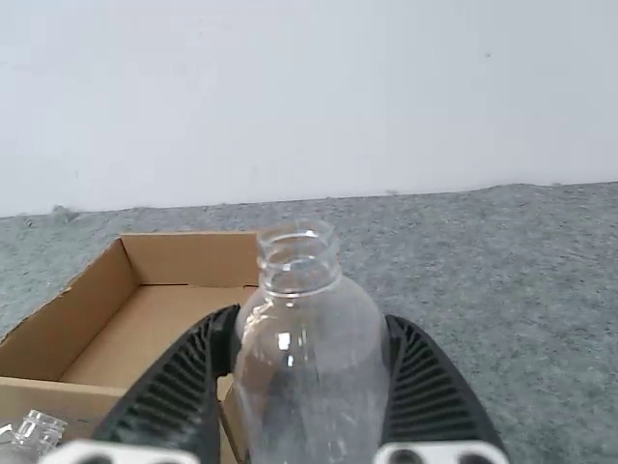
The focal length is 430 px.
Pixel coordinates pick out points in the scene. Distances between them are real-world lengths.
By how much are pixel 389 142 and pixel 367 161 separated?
3.4cm

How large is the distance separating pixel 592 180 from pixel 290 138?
13.26 inches

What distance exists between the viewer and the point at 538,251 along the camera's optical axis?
15.13 inches

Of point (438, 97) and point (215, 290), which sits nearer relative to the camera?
point (215, 290)

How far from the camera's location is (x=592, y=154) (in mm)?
465

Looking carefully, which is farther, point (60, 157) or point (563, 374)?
point (60, 157)

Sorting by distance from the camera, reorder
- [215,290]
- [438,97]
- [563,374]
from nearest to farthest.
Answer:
[563,374]
[215,290]
[438,97]

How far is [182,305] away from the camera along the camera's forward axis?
1.227 ft

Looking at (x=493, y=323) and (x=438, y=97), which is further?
(x=438, y=97)

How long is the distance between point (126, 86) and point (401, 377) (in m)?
0.504

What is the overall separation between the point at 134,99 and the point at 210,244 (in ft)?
0.809

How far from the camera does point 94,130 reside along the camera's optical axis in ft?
1.743

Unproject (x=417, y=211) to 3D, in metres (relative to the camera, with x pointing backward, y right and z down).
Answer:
(-0.474, 0.108, -0.024)

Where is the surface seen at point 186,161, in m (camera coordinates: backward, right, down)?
(-0.535, -0.161, -0.087)

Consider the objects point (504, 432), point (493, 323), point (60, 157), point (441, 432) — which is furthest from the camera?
point (60, 157)

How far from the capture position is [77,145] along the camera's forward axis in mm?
545

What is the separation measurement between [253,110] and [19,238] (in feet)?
1.127

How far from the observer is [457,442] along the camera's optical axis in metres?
0.078

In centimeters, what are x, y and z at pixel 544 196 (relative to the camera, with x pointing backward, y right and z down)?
(-46.3, 23.9, -3.8)

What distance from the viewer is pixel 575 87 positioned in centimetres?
43.2

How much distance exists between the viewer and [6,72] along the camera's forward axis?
50.8 cm

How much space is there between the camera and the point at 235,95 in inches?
19.03

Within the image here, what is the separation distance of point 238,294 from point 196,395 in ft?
0.949
